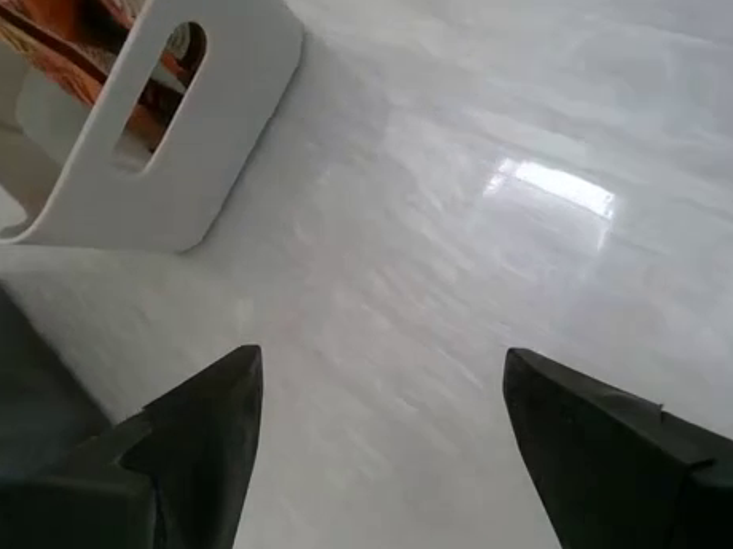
[INFO] farther one between point (708, 381) and point (416, 272): Point (416, 272).
[INFO] depth of point (489, 327): 0.183 metres.
[INFO] depth to point (544, 73): 0.186 metres.
[INFO] distance from camera to point (150, 209): 0.197 metres.
